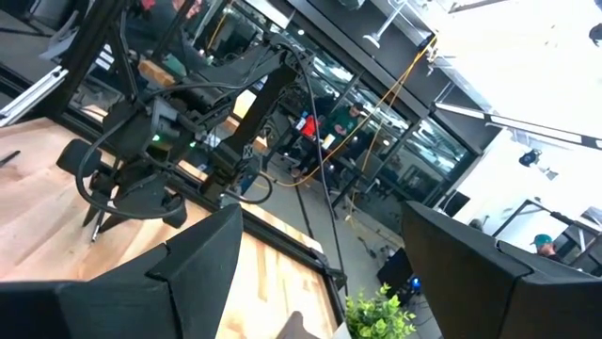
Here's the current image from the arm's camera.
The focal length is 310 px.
> quick q: the spot at (436,112) under 9.5 metres from the cam?
Yes
> Which one is less deep in the scene, the spot at (486,52) or the spot at (426,108)?
spot at (486,52)
> Say the depth of the spot at (262,188). [metres] Just the number.
3.52
> Quick one: depth of the spot at (365,279), in metres? Just the number.
3.29
> Check whether the distance from the camera to the spot at (378,272) is below 9 metres.
Yes
> I want to know how far the spot at (470,185) is from the camera. [metres] Just the number.
4.27
> What is the Euclidean distance between the spot at (262,188) and the spot at (486,52), in metres? Just the number.
3.15
